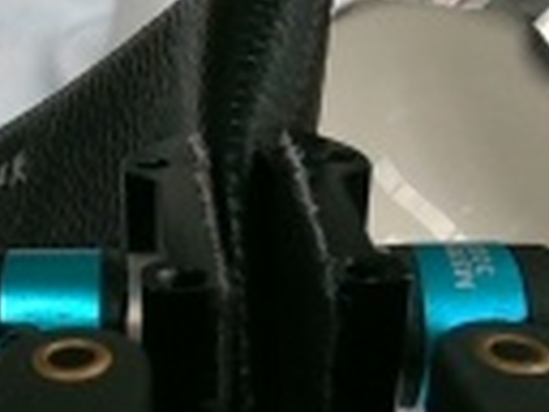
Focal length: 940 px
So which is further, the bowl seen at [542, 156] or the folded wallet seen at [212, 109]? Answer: The bowl
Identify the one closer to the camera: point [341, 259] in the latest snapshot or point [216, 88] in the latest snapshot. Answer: Point [341, 259] in the latest snapshot
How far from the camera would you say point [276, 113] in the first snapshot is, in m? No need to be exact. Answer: 0.13 m
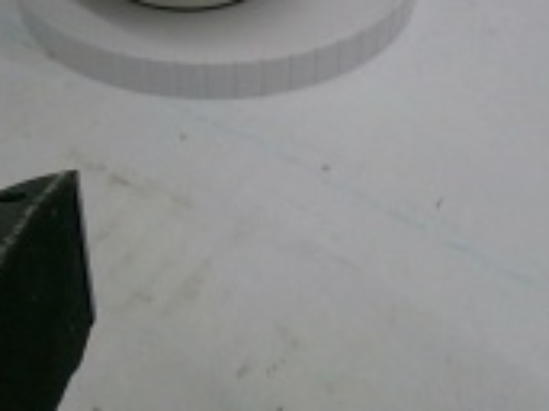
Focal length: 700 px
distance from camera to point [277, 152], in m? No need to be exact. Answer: 0.23 m
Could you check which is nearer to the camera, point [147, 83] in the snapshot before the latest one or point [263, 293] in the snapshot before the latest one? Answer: Point [263, 293] in the snapshot before the latest one
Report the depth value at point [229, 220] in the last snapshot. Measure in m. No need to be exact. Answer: 0.21 m
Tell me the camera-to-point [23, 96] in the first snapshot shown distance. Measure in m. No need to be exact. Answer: 0.35 m
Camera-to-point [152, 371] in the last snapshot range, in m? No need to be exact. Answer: 0.18 m
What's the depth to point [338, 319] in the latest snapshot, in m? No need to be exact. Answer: 0.19 m
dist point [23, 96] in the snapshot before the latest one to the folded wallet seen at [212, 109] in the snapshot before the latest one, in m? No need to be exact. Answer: 0.24 m
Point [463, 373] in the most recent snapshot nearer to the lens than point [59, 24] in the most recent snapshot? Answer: Yes
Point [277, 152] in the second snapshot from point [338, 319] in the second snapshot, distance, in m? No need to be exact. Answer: 0.07 m
